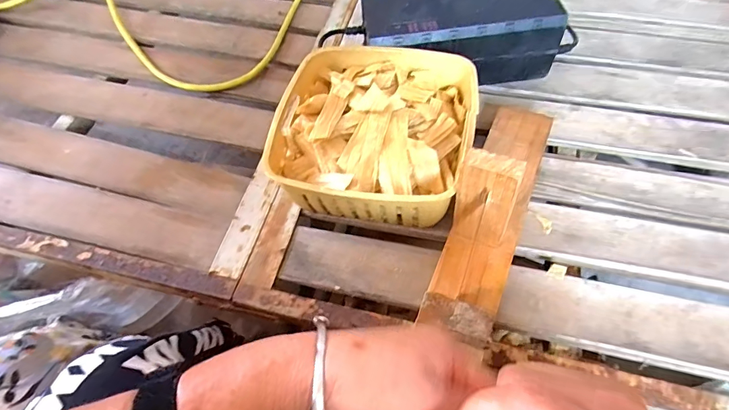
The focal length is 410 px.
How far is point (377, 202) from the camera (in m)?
0.38
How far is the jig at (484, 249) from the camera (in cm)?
35.0
